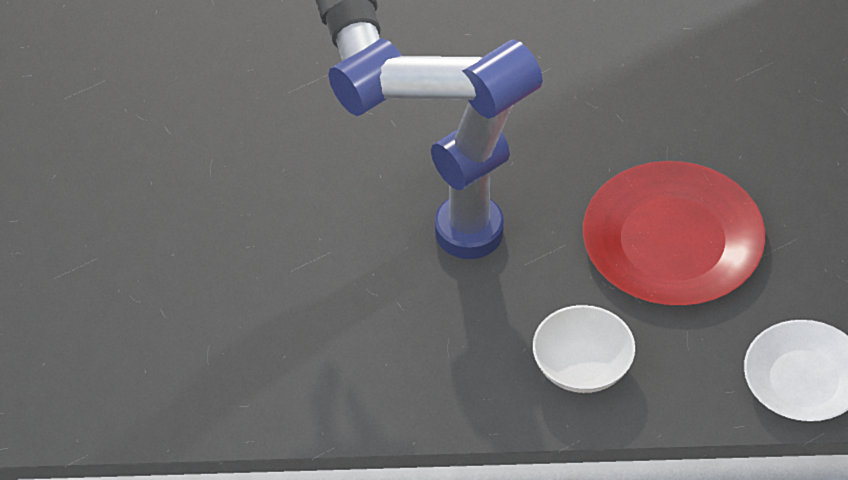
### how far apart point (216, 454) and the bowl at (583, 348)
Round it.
about 0.5 m

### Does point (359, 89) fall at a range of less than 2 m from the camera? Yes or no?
no

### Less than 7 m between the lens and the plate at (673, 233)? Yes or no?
yes

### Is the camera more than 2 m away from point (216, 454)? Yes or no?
yes

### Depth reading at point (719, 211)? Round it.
about 4.1 m

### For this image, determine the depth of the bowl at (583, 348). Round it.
about 3.9 m

